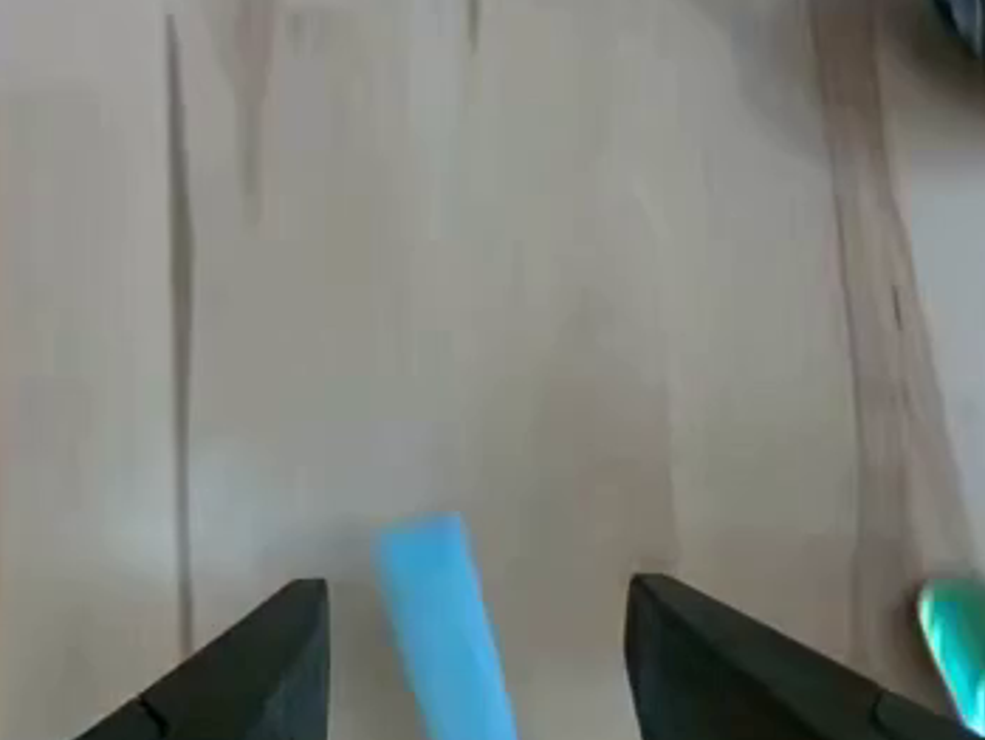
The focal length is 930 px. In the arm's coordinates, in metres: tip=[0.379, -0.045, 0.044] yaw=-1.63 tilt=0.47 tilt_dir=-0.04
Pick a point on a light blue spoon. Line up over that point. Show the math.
Light blue spoon: at (469, 730)
Where the gripper would land: (471, 615)
Offset right in the picture ≈ 0.000 m
Offset up in the picture ≈ -0.020 m
Picture right, in the arm's axes = (cos(yaw), sin(yaw)) = (cos(-1.63), sin(-1.63)) = (-0.059, -0.998)
Picture up, in the arm's axes = (-sin(yaw), cos(yaw)) = (0.998, -0.059)
Move = offset right × picture right + offset up × picture up = 0.000 × (-0.059, -0.998) + (-0.020) × (0.998, -0.059) = (-0.020, 0.001) m
Goal = tip + move = (0.379, -0.045) + (-0.020, 0.001) = (0.359, -0.044) m
Distance to move = √((-0.020)² + 0.001²) = 0.02002 m
Lined up before the move (within 0.02 m)? 0.02002 ≥ 0.02, so no
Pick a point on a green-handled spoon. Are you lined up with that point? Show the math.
Green-handled spoon: at (980, 665)
Where the gripper would land: (471, 615)
Offset right in the picture ≈ 0.089 m
Offset up in the picture ≈ -0.009 m
Picture right, in the arm's axes = (cos(yaw), sin(yaw)) = (cos(-1.63), sin(-1.63)) = (-0.059, -0.998)
Picture up, in the arm's axes = (-sin(yaw), cos(yaw)) = (0.998, -0.059)
Move = offset right × picture right + offset up × picture up = 0.089 × (-0.059, -0.998) + (-0.009) × (0.998, -0.059) = (-0.014, -0.088) m
Goal = tip + move = (0.379, -0.045) + (-0.014, -0.088) = (0.365, -0.133) m
Distance to move = √((-0.014)² + (-0.088)²) = 0.089 m
Lined up (within 0.02 m)? 0.089 ≥ 0.02, so no
